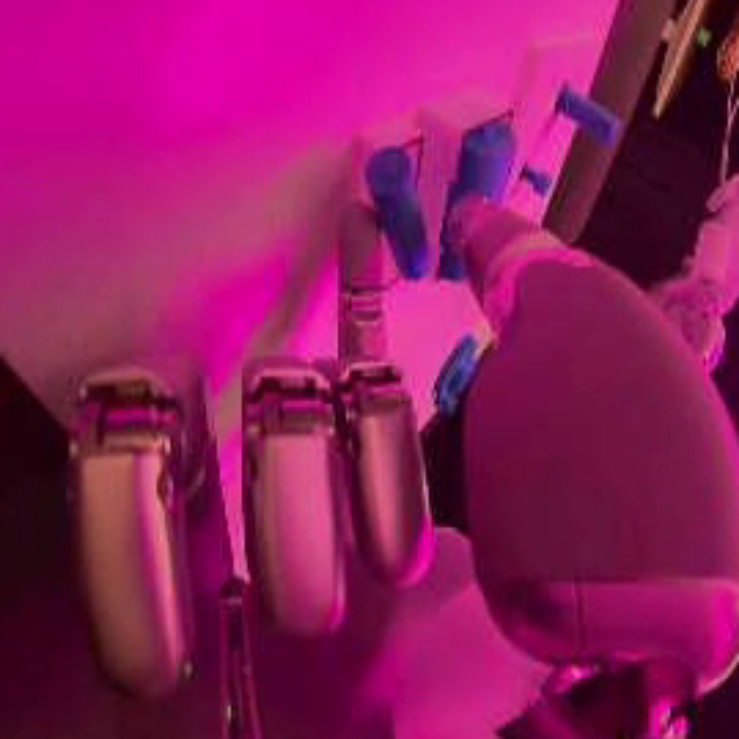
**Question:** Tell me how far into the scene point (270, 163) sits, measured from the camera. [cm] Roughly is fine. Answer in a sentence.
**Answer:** Relative to the camera, point (270, 163) sits at a depth of 10 cm.

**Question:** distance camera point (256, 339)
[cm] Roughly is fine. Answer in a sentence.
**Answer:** From the lens, point (256, 339) is about 13 cm away.

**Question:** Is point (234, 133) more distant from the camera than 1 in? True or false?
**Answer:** True

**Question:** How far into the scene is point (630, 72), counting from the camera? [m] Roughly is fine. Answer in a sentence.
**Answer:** In this image, the depth of point (630, 72) is roughly 0.34 m.

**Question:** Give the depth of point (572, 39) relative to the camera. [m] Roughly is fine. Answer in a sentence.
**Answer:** Point (572, 39) appears at a camera distance of 0.18 m.

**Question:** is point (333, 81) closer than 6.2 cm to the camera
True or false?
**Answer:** False

